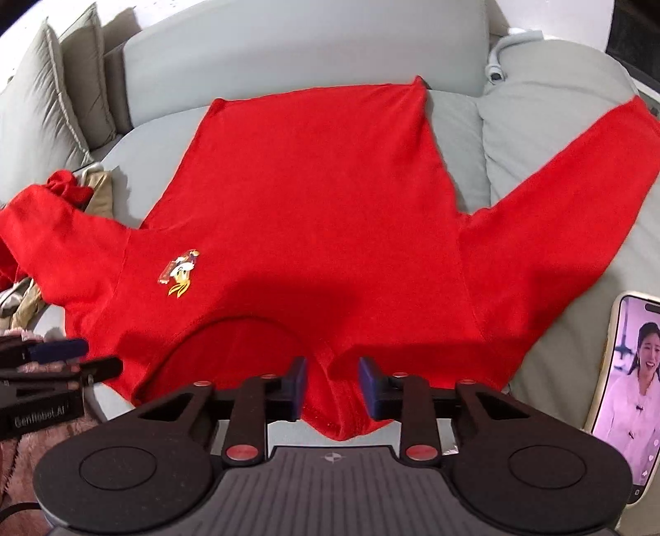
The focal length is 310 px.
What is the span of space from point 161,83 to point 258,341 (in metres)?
0.76

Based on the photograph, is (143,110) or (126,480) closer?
(126,480)

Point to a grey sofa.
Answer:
(536,136)

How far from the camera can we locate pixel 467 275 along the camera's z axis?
0.778ft

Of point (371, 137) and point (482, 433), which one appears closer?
point (482, 433)

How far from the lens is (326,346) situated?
215 millimetres

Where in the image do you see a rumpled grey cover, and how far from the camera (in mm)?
(548,83), 310 mm

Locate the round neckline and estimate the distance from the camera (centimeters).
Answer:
[247, 325], 23.3 centimeters

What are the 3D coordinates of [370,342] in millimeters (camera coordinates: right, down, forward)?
(24, 40, 214)

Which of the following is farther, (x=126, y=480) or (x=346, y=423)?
(x=346, y=423)

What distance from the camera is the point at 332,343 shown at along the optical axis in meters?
0.22

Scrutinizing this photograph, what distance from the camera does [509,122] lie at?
339 millimetres

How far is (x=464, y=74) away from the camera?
1.409ft

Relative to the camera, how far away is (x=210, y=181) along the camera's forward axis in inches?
15.26

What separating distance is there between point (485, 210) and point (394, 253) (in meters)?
0.10

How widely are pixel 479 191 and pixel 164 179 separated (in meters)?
0.47

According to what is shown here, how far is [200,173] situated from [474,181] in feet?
1.25

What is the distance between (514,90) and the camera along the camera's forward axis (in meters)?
0.35

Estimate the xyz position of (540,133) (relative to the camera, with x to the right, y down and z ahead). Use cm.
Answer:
(25.7, -19.2, 29.0)

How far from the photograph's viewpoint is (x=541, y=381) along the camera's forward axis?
195 mm

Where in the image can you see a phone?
(626,391)
